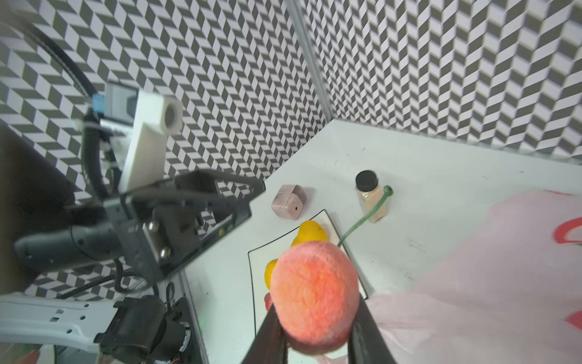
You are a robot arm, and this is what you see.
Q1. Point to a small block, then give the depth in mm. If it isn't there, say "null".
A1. 289,202, 512mm

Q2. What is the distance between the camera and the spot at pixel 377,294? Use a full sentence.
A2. From the viewpoint of this photo, the spot at pixel 377,294 is 346mm away.

